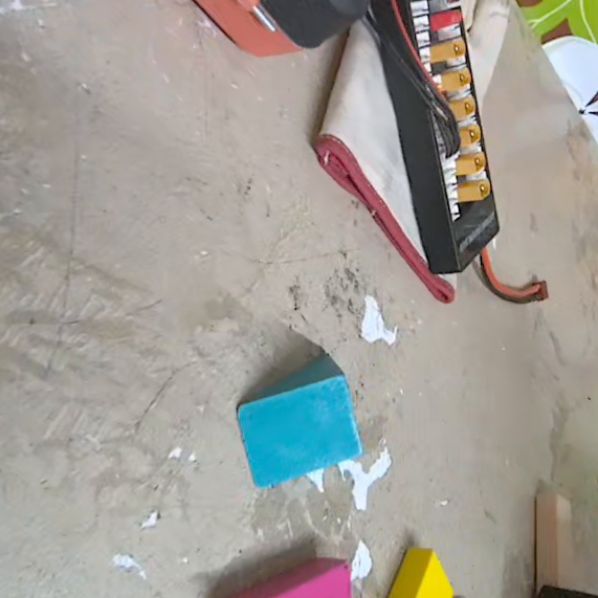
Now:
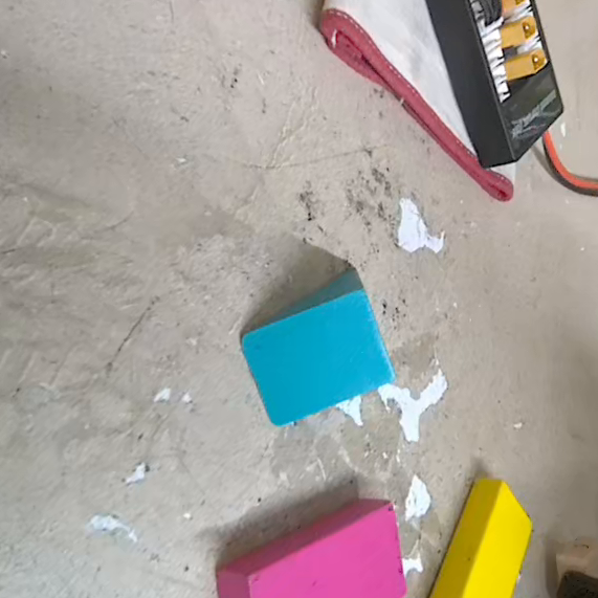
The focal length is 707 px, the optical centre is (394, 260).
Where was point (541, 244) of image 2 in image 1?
[472, 343]
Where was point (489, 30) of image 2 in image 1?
[448, 161]
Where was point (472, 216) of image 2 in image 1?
[420, 314]
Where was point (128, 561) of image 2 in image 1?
[138, 596]
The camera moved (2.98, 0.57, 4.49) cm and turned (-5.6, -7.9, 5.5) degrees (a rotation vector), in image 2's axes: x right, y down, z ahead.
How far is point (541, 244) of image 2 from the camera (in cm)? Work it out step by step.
In image 1: (472, 343)
Lens distortion: small
Corrected for the turn = (472, 343) rotated by (5.6, 7.9, -5.5) degrees = (576, 262)
Shift in x = 576 - 541 = 35 px
Pixels from centre = 576 - 394 = 182 px
Depth = (focal length * move right - pixels from centre * move ahead) / shift = (707 * 2.98 - 182 * 4.49) / 35 = (2106.86 - 817.18) / 35 = 1289.68 / 35 = 36.8 cm
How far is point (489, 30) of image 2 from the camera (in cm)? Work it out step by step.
In image 1: (448, 161)
Lens distortion: small, but non-square pixels can throw off triangulation
Depth by eye ≈ 30.4 cm
